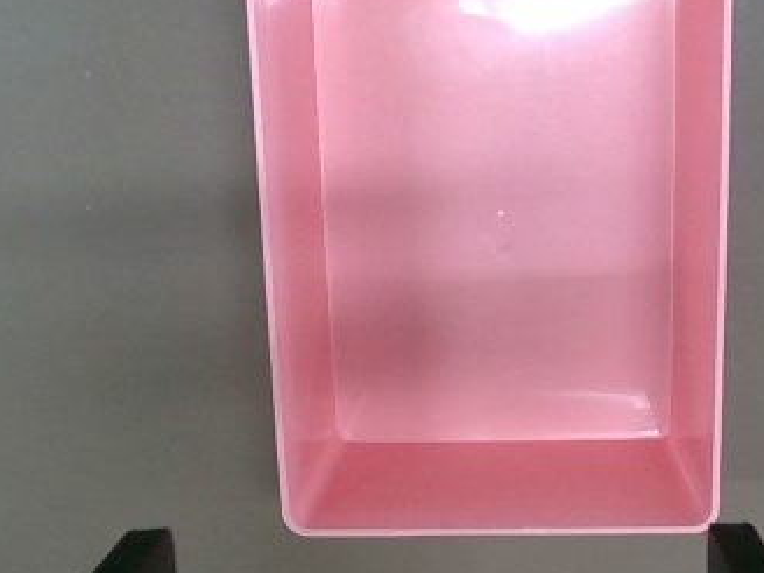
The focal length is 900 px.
**Up or down, and how much, to bring the fingers in line with the pink bin seen at (x=492, y=110) in the wrist camera picture?
[A] up: 3.0 inches
[B] down: 3.0 inches**
A

**Measured only along the gripper's pointing direction, how far away from the fingertips is the pink bin seen at (x=492, y=110)?
[A] 2.7 inches
[B] 15.8 inches
[C] 4.9 inches
[D] 8.8 inches**
B

**Give me the side offset to the pink bin seen at (x=492, y=110), measured from the fingertips.**
right: 0.4 inches

